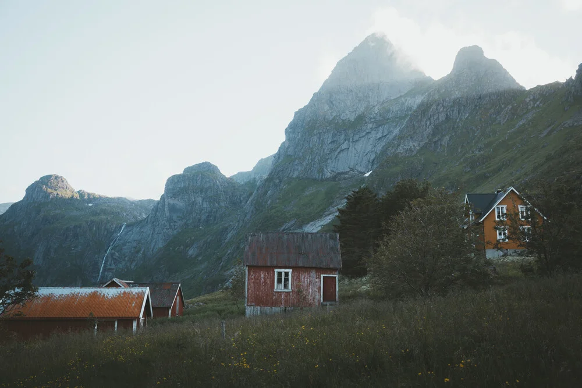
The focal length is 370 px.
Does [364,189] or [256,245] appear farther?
[364,189]

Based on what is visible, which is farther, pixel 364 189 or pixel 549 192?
pixel 364 189

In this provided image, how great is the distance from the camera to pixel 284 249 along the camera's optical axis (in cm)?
3000

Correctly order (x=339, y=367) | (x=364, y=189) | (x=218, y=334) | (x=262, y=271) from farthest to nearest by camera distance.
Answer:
1. (x=364, y=189)
2. (x=262, y=271)
3. (x=218, y=334)
4. (x=339, y=367)

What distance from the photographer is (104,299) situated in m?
26.5

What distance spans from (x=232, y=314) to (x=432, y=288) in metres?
20.8

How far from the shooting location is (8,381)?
33.9 feet

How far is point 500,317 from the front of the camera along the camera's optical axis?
346 inches

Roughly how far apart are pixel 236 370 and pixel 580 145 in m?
90.1

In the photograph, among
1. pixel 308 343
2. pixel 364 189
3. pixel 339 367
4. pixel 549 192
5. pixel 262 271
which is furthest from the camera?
pixel 364 189

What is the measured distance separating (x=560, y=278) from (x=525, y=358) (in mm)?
9049

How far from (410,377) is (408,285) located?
11890mm

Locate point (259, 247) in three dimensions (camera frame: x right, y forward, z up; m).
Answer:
(-2.60, 30.06, -4.39)

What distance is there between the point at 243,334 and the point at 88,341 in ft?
22.4

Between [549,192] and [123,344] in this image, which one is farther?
[549,192]

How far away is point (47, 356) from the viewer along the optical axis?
12.3 m

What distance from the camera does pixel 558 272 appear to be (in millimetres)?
17031

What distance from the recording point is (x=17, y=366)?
1130 cm

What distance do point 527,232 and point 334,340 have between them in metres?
14.9

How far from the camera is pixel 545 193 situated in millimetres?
18562

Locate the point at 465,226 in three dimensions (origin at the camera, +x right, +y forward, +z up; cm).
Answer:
(954, 2006, -178)

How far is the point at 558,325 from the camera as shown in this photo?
799 cm

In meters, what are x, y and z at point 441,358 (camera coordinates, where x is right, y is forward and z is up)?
(3.10, 7.56, -3.38)
